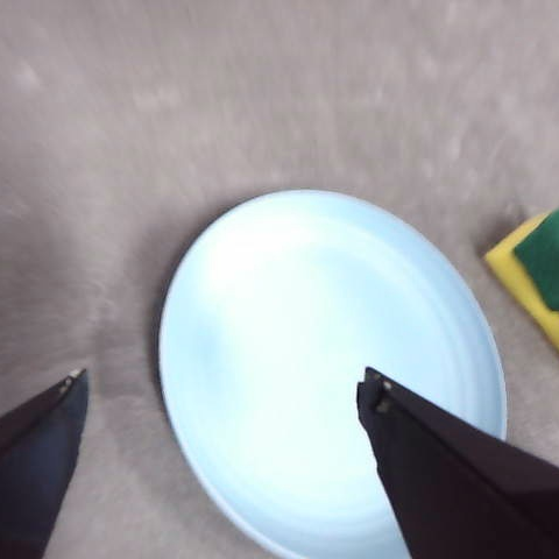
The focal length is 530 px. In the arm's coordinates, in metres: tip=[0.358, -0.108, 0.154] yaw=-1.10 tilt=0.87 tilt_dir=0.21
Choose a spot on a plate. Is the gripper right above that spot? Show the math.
Plate: pixel (305, 288)
Going straight down, the gripper lands at: (139, 464)
Gap right in the picture: about 0.091 m
Gap up in the picture: about 0.103 m
Picture right, in the arm's axes = (cos(yaw), sin(yaw)) = (cos(-1.10), sin(-1.10)) = (0.454, -0.891)
Picture up, in the arm's axes = (-sin(yaw), cos(yaw)) = (0.891, 0.454)
Move = gap right * picture right + gap up * picture up = 0.091 * (0.454, -0.891) + 0.103 * (0.891, 0.454) = (0.133, -0.034) m
Goal = tip + move = (0.358, -0.108) + (0.133, -0.034) = (0.491, -0.142) m
Distance to move = sqrt(0.133^2 + (-0.034)^2) = 0.137 m
Lined up (within 0.02 m)? 0.137 >= 0.02, so no
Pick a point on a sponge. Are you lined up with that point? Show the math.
Sponge: pixel (540, 262)
Going straight down, the gripper lands at: (139, 464)
Gap right in the picture: about 0.252 m
Gap up in the picture: about 0.133 m
Picture right, in the arm's axes = (cos(yaw), sin(yaw)) = (cos(-1.10), sin(-1.10)) = (0.454, -0.891)
Picture up, in the arm's axes = (-sin(yaw), cos(yaw)) = (0.891, 0.454)
Move = gap right * picture right + gap up * picture up = 0.252 * (0.454, -0.891) + 0.133 * (0.891, 0.454) = (0.233, -0.164) m
Goal = tip + move = (0.358, -0.108) + (0.233, -0.164) = (0.591, -0.272) m
Distance to move = sqrt(0.233^2 + (-0.164)^2) = 0.285 m
Lined up (within 0.02 m)? 0.285 >= 0.02, so no
